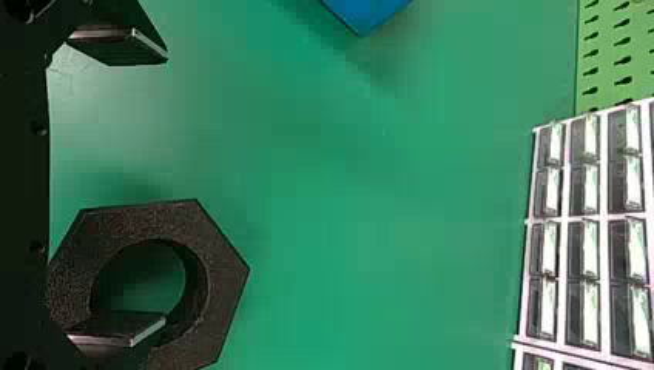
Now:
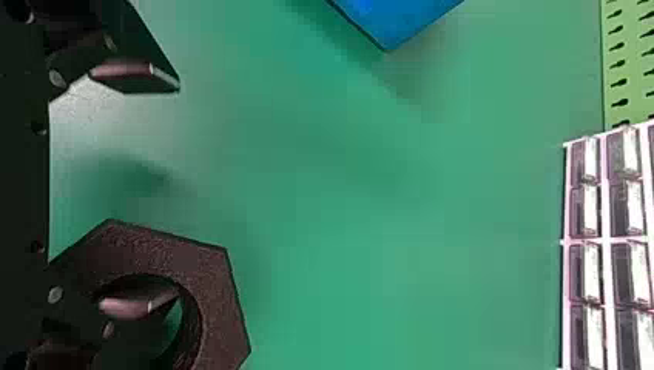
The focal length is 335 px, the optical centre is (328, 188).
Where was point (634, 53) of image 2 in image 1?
[607, 43]
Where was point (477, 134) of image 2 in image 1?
[448, 118]
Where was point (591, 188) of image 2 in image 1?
[554, 171]
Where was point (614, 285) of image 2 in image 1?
[568, 260]
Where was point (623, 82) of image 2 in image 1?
[595, 71]
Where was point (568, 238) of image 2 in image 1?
[532, 217]
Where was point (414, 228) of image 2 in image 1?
[382, 204]
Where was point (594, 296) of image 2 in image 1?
[550, 270]
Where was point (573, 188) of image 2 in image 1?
[539, 171]
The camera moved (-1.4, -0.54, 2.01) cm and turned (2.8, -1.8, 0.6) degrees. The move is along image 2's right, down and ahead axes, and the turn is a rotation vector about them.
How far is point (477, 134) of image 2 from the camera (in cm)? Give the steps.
In image 1: (448, 118)
Lens distortion: small
Without the rotation = (448, 118) rotated by (-2.8, 1.8, -0.6) degrees = (458, 133)
Shift in x = 458 - 477 = -19 px
Pixels from centre = 458 - 328 = 130 px
Depth = (focal length * move right - pixels from centre * move ahead) / shift = (335 * (-1.4) - 130 * 2.01) / (-19) = (-469 - 261.3) / (-19) = -730.3 / (-19) = 38.4 cm
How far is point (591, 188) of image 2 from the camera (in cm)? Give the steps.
In image 1: (554, 171)
Lens distortion: small
Without the rotation = (554, 171) rotated by (-2.8, 1.8, -0.6) degrees = (569, 185)
Shift in x = 569 - 591 = -22 px
Pixels from centre = 569 - 328 = 241 px
Depth = (focal length * move right - pixels from centre * move ahead) / shift = (335 * (-1.4) - 241 * 2.01) / (-22) = (-469 - 484.41) / (-22) = -953.41 / (-22) = 43.3 cm
